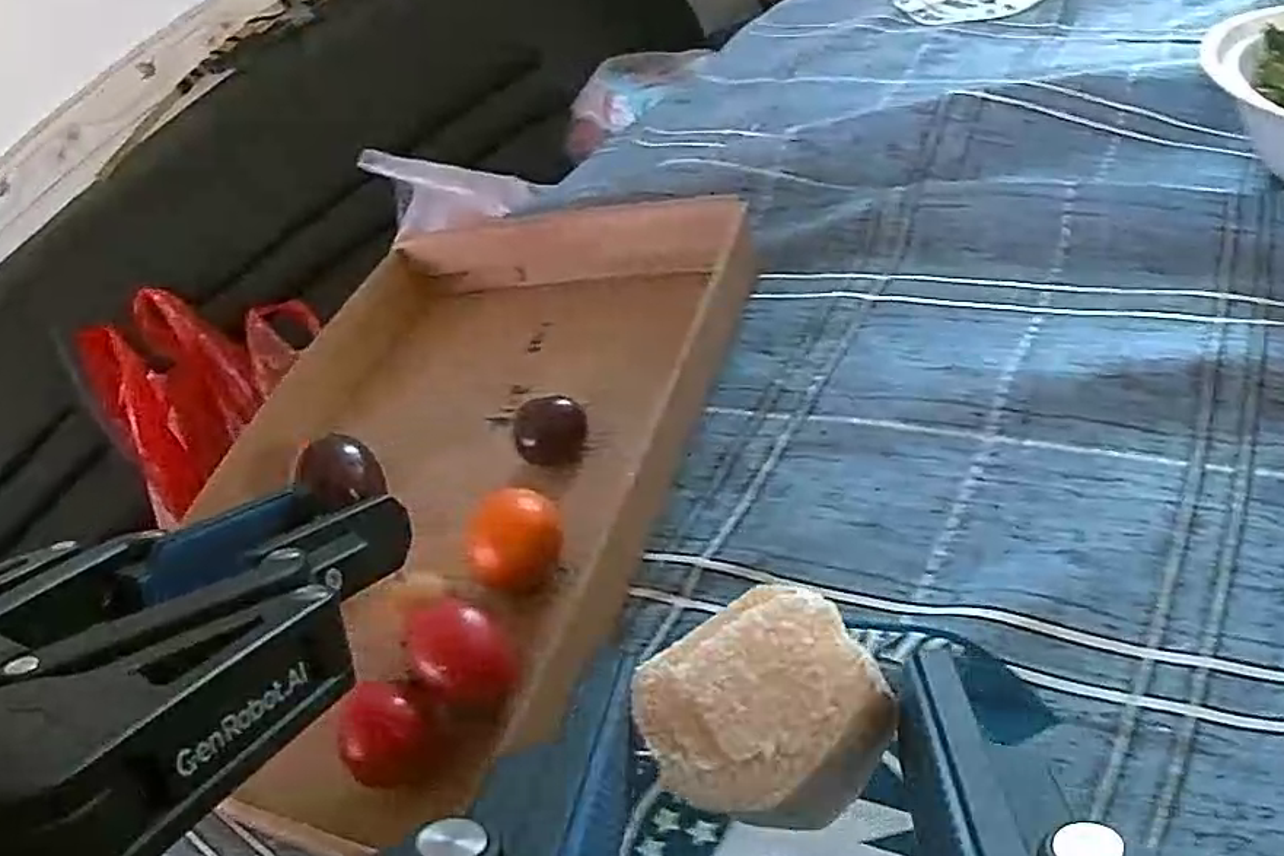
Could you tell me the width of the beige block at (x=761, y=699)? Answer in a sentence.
The true width of the beige block at (x=761, y=699) is 3.1 centimetres.
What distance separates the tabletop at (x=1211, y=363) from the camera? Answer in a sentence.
The z-distance from the camera to the tabletop at (x=1211, y=363) is 27.3 centimetres.
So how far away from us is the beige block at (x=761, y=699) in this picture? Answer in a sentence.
The distance from the camera to the beige block at (x=761, y=699) is 10.7 centimetres.
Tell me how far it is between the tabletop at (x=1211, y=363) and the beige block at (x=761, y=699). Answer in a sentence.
A straight line from the tabletop at (x=1211, y=363) to the beige block at (x=761, y=699) would be 23.1 centimetres long.
